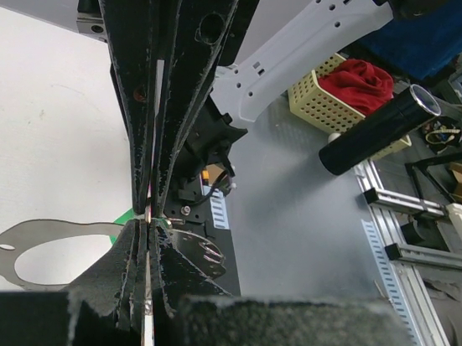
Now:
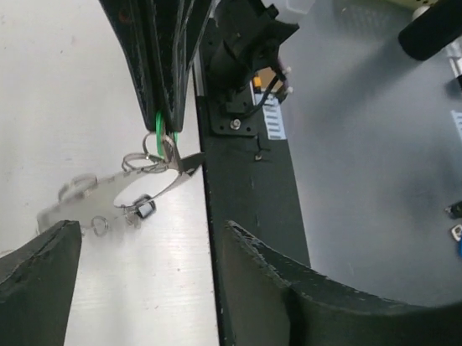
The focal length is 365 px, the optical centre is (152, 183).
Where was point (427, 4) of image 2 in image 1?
[338, 131]
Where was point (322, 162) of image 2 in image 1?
[260, 254]
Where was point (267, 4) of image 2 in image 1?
[222, 112]
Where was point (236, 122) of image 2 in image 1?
[187, 209]
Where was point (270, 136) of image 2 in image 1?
[215, 225]
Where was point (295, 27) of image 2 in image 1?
[244, 131]
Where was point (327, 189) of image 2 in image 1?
[264, 279]
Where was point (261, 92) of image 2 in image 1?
[208, 184]
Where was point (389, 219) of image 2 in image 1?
hidden
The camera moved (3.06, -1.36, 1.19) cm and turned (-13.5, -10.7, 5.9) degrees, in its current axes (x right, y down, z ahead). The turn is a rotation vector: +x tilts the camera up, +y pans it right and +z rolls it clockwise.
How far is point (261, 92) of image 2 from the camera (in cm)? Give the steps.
Match in image 1: (208, 184)
Lens distortion: small
Corrected for the turn = (208, 184) rotated by (13.5, 10.7, -5.9) degrees = (279, 84)
Shift in x = 279 - 261 = 18 px
Pixels from centre = 279 - 152 = 127 px
Depth = (focal length * move right - pixels from centre * move ahead) / shift = (365 * 3.06 - 127 * 1.19) / 18 = (1116.9 - 151.13) / 18 = 965.77 / 18 = 53.7 cm
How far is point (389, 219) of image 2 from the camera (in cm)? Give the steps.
Match in image 1: hidden, so can't triangulate
Depth by eye ≈ 51.9 cm
